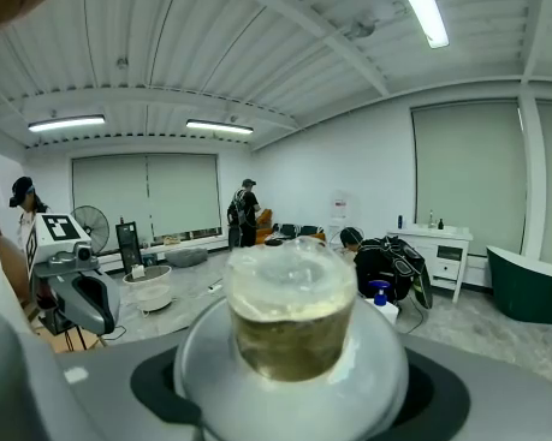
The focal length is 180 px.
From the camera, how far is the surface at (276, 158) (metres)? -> 4.57
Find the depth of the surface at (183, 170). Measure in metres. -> 4.49
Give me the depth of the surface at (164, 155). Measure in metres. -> 4.18
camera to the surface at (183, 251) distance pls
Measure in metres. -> 3.62
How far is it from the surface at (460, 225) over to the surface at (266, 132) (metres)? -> 4.47
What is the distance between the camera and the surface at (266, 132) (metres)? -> 4.48
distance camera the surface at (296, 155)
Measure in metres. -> 4.02
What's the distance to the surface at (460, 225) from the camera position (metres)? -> 1.76
